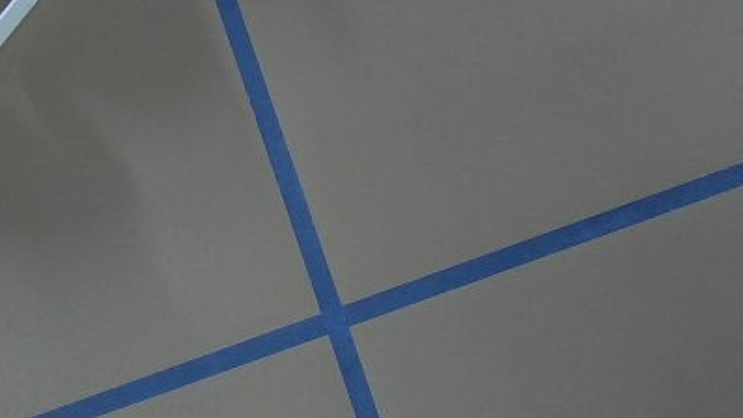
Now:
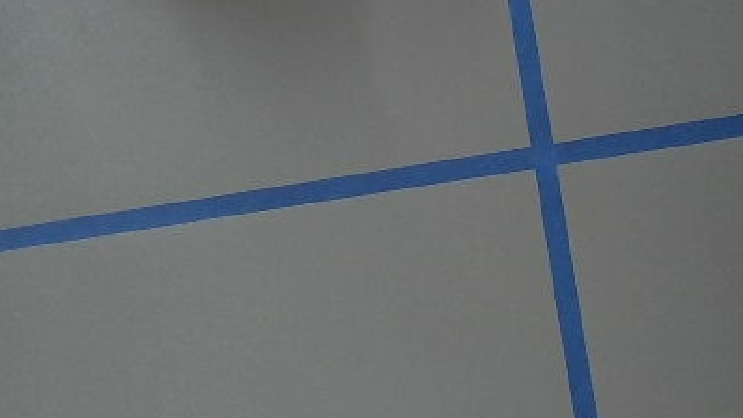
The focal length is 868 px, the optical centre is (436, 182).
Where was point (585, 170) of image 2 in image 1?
[377, 327]
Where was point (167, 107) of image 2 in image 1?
out of view
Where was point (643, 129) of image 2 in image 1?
[424, 277]
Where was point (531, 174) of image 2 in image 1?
[325, 341]
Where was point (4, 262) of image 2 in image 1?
out of view
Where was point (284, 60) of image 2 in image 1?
[69, 272]
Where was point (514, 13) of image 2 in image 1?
[282, 187]
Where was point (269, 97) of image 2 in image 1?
[60, 312]
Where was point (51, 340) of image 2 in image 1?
out of view
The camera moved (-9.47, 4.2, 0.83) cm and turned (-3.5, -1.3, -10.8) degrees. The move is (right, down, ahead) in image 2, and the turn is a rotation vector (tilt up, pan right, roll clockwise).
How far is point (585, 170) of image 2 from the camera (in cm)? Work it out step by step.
Match in image 1: (377, 327)
Lens distortion: small
Without the rotation = (377, 327) rotated by (3.5, 1.3, 10.8) degrees = (376, 261)
Parallax in x = 376 - 585 = -209 px
Pixels from centre = 376 - 436 = -60 px
Depth = (focal length * move right - pixels from centre * move ahead) / parallax = (868 * (-9.47) - (-60) * 0.83) / (-209) = (-8219.96 - (-49.8)) / (-209) = -8170.16 / (-209) = 39.1 cm
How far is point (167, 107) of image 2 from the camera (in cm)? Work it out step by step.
Match in image 1: out of view, so can't triangulate
Depth ~ 40.6 cm
